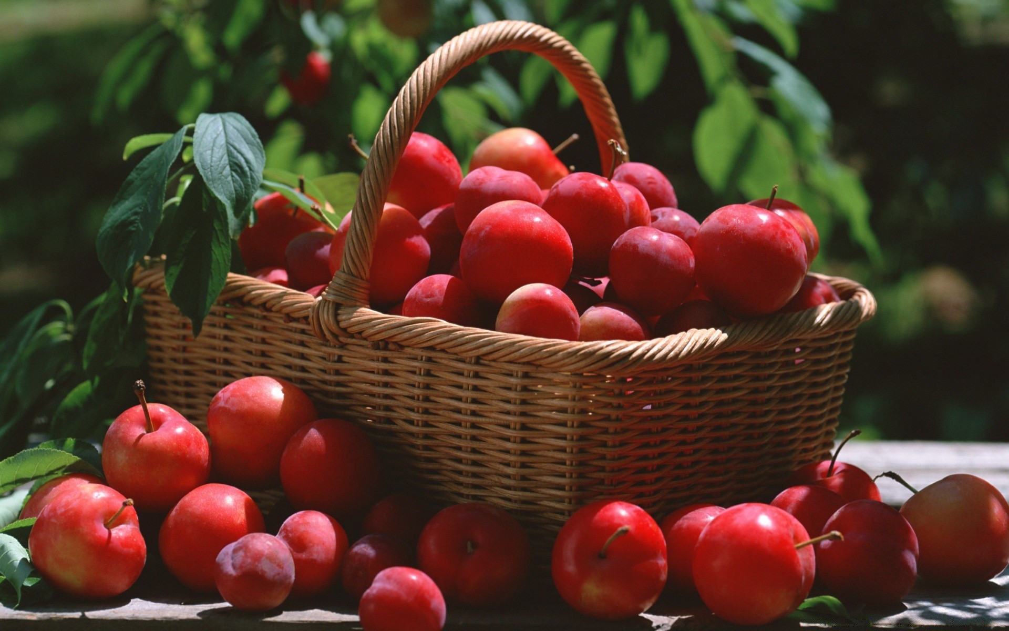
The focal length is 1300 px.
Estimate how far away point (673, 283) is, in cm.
59.5
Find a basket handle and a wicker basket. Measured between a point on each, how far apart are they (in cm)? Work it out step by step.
Basket handle: at (413, 111), depth ≈ 59.8 cm
Wicker basket: at (523, 385), depth ≈ 55.3 cm
Difference across the image ≈ 13.3 cm
Depth difference = 59.8 - 55.3 = 4.5 cm
Distance = √(difference across the image² + depth difference²) = √(13.3² + 4.5²) = 14.0 cm
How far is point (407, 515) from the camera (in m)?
0.575
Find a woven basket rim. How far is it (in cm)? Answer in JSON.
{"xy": [548, 348], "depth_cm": 53.7}
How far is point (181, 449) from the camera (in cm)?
57.4
